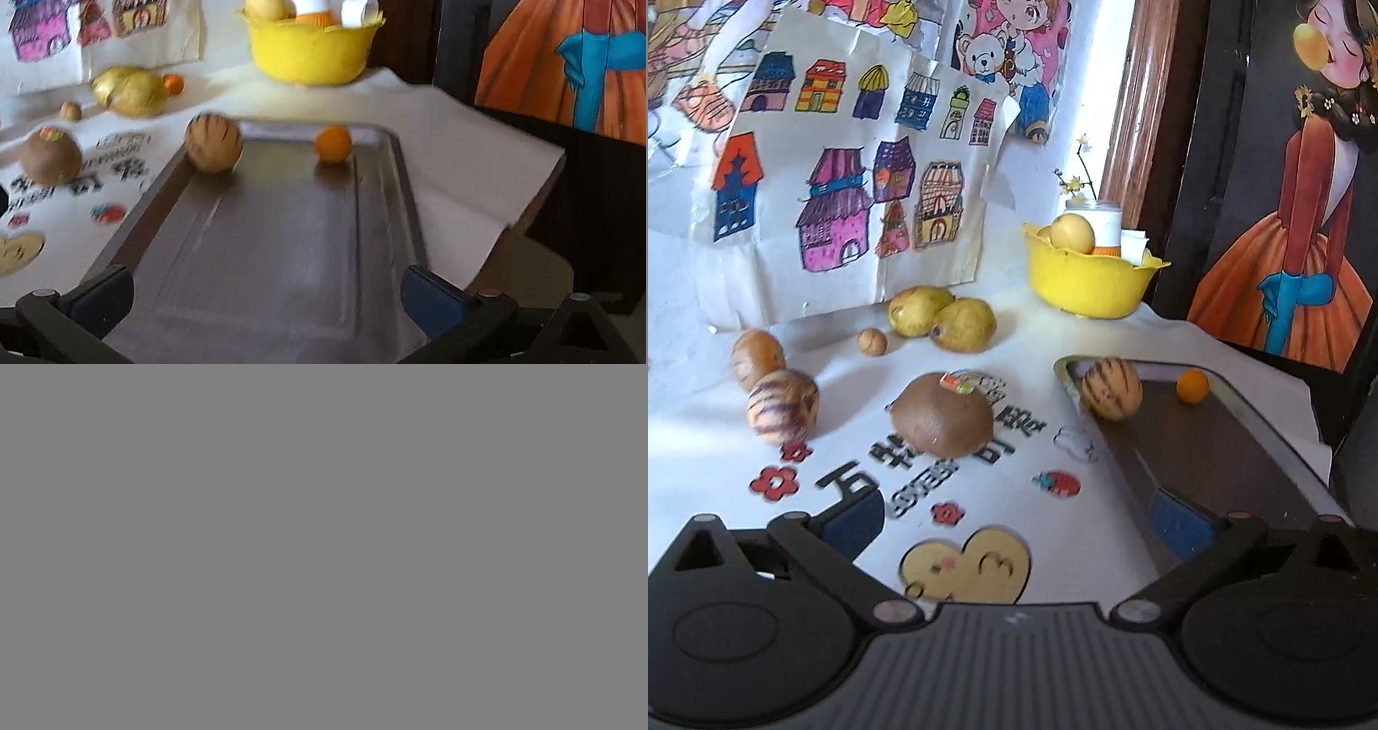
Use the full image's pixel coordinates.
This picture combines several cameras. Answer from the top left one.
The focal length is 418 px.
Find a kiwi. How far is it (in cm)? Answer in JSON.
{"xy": [49, 156], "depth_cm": 31.9}
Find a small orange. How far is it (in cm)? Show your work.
Pixel: (334, 143)
Opposite edges: (315, 152), (352, 139)
Apparent span = sqrt((352 - 315)**2 + (152 - 139)**2) = 39 px
Actual span ~ 3.6 cm
Distance = focal length * actual span / apparent span = 418 * 3.6 / 39 = 38.6 cm
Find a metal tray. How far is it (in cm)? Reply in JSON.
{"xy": [262, 264], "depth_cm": 26.9}
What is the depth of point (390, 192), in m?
0.33
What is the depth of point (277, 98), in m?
0.54
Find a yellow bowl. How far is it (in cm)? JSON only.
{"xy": [308, 49], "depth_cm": 51.6}
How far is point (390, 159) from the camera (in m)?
0.36
